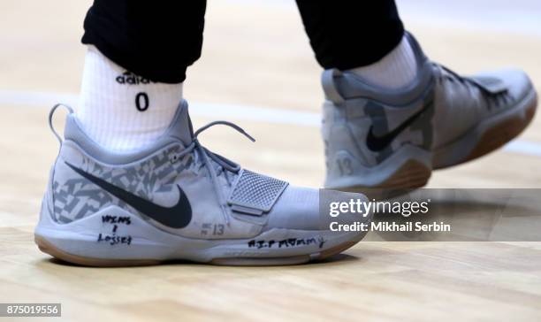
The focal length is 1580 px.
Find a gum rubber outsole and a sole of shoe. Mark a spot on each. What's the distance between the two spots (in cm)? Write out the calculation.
Gum rubber outsole: pixel (215, 261), depth ≈ 152.9 cm
Sole of shoe: pixel (172, 246), depth ≈ 152.0 cm
Gap in the image plane ≈ 4.3 cm
Depth gap = 152.9 − 152.0 = 0.9 cm
Straight-line distance = √(gap in the image plane² + depth gap²) = √(4.3² + 0.9²) = 4.4 cm
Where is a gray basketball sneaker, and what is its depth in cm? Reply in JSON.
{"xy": [179, 208], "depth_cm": 152.0}
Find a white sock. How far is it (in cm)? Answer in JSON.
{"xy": [123, 104], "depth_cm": 152.5}
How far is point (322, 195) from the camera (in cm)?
154.7
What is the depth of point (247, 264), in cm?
152.8
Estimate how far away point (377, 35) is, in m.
1.78
